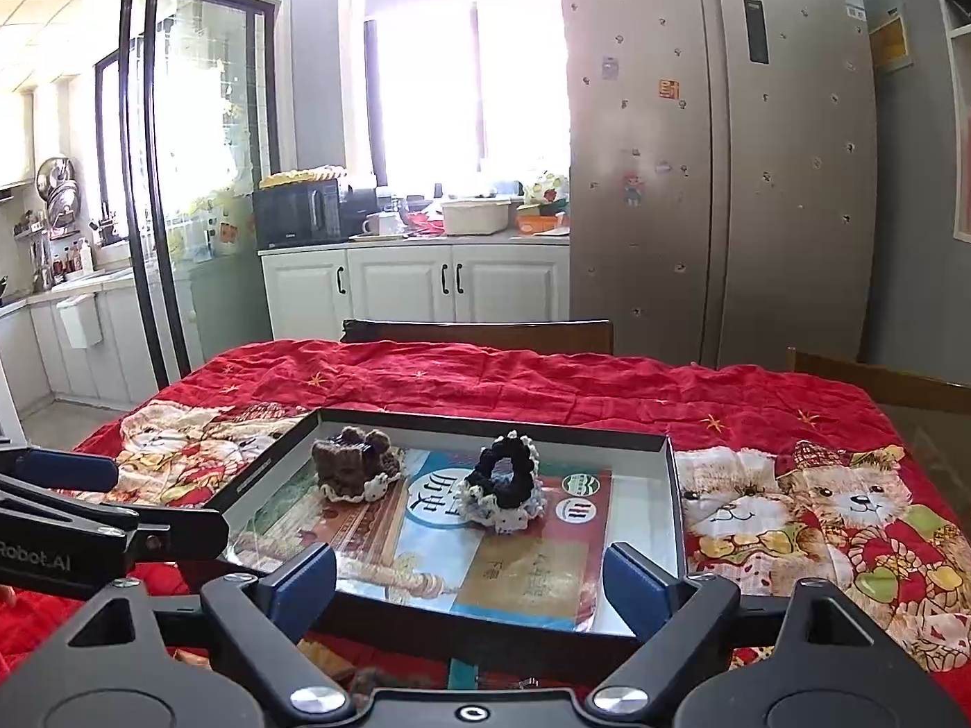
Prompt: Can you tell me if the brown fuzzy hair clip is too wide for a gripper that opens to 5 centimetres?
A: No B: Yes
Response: B

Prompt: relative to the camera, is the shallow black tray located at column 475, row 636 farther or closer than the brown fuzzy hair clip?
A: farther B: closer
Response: B

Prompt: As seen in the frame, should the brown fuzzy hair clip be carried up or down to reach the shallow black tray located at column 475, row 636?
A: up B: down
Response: B

